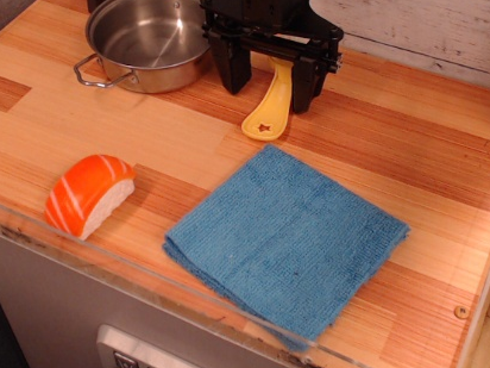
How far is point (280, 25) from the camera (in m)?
0.458
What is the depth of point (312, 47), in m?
0.462
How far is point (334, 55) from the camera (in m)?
0.463
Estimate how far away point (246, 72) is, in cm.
52.9
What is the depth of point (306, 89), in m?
0.477
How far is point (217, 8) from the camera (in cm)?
48.1
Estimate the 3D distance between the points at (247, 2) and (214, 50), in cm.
5.1
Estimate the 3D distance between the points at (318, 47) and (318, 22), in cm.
1.6
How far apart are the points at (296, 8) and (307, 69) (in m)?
0.042
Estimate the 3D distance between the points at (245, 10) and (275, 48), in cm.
3.4
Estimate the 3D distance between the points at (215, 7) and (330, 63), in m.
0.085
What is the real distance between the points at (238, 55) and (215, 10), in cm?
4.1
